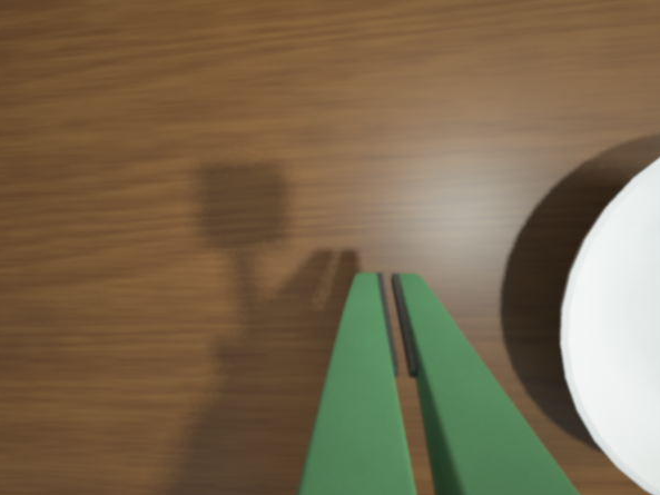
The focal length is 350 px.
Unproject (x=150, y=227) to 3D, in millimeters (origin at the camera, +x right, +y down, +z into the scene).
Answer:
(-101, -11, 196)

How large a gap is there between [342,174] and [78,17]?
0.550 feet

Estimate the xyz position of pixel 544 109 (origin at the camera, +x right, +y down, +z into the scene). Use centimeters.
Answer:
(10.7, -6.9, 16.9)

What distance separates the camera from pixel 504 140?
0.172 meters

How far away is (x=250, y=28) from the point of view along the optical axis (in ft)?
0.588

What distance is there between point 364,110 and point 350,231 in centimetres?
6.3

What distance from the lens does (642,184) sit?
141mm

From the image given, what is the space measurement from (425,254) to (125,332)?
0.177 meters

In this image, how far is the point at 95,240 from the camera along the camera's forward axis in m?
0.200

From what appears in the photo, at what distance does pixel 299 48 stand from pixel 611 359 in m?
0.223

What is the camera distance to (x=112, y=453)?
0.697 feet

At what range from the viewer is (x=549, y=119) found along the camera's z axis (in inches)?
6.65

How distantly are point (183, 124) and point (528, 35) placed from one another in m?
0.182

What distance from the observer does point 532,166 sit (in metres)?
0.172

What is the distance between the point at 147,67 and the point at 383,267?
6.58 inches

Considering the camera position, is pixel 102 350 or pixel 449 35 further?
pixel 102 350

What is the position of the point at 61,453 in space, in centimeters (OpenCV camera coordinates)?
(-16.3, 12.5, 21.6)

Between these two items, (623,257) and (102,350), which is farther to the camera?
(102,350)

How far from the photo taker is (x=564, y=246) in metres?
0.174

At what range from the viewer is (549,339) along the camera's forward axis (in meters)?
0.180
